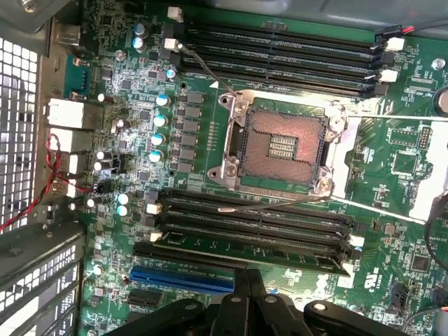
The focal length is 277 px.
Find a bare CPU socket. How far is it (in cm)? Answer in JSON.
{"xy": [280, 144], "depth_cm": 20.8}
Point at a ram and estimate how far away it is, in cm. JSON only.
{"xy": [266, 249], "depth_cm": 20.9}
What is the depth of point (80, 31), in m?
0.182
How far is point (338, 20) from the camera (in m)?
0.189
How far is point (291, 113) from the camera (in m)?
0.205
